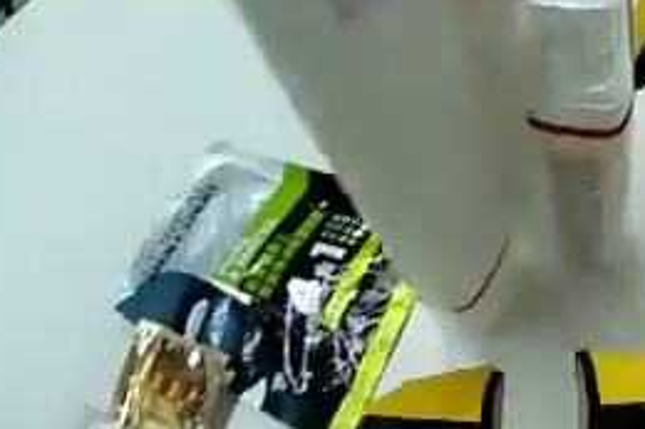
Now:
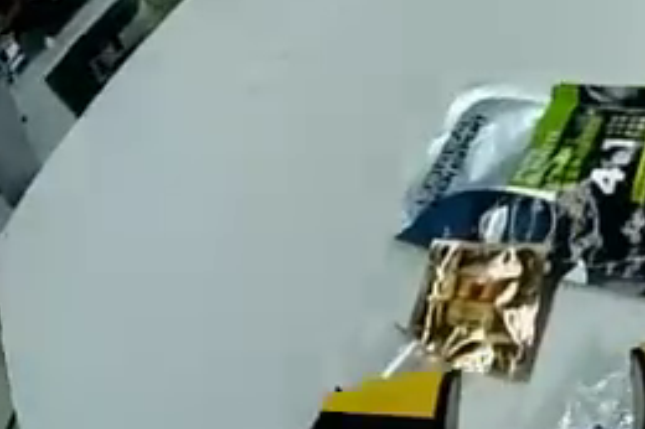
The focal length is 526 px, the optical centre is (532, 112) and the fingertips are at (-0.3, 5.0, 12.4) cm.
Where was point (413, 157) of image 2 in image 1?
[154, 216]
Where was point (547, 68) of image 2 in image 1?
[293, 139]
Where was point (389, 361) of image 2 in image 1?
out of view
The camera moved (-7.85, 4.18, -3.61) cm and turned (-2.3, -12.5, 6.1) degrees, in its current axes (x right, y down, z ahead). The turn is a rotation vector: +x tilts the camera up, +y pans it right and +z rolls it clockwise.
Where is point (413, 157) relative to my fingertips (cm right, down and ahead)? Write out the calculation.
In image 1: (154, 216)
Lens distortion: too large to triangulate
Depth by eye ≈ 31.2 cm
Right of the camera ≈ -7.3 cm
Down from the camera ≈ 2.7 cm
From the fingertips = (right, down, depth) - fingertips = (-7.3, 2.7, 31.2) - (-0.3, 5.0, 12.4) = (-7.0, -2.3, 18.8) cm
Would the fingertips close on that exact spot? no
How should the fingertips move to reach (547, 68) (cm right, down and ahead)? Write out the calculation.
In image 1: (293, 139)
Lens distortion: too large to triangulate
Depth by eye ≈ 33.0 cm
Right of the camera = (x - centre x) · depth / focal length = (547 - 532) · 33.0 / 526 = 0.9 cm
Down from the camera = (y - centre y) · depth / focal length = (68 - 112) · 33.0 / 526 = -2.8 cm
From the fingertips = (right, down, depth) - fingertips = (0.9, -2.8, 33.0) - (-0.3, 5.0, 12.4) = (1.2, -7.8, 20.6) cm
Would the fingertips close on that exact spot? no
